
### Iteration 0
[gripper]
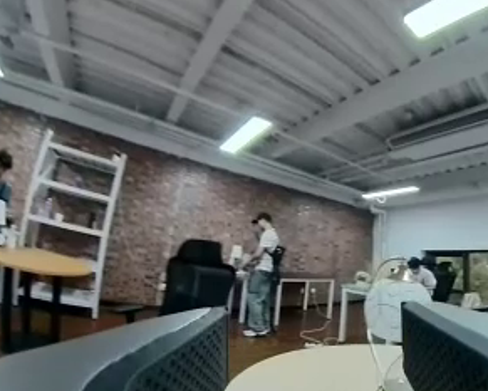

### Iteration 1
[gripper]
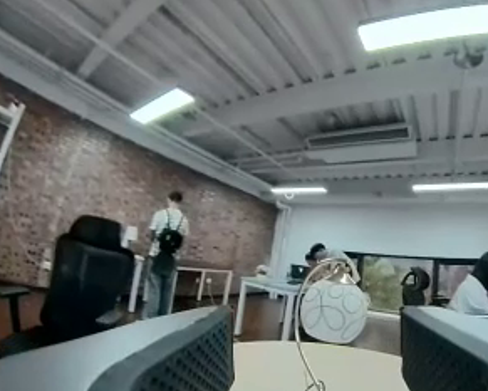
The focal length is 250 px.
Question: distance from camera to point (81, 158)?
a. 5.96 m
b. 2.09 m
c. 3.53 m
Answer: c. 3.53 m

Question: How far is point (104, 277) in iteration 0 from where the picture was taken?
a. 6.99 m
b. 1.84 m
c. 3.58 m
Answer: c. 3.58 m

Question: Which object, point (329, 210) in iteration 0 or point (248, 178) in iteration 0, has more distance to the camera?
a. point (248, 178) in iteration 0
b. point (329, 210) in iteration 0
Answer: b. point (329, 210) in iteration 0

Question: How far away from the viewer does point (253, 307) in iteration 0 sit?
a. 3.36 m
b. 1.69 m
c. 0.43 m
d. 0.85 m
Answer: a. 3.36 m

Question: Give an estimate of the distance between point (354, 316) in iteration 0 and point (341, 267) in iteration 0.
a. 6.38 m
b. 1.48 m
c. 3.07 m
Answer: b. 1.48 m

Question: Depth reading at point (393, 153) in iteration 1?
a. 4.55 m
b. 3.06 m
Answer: b. 3.06 m

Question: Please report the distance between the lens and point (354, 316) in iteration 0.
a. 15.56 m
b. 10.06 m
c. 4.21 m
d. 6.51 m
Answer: c. 4.21 m

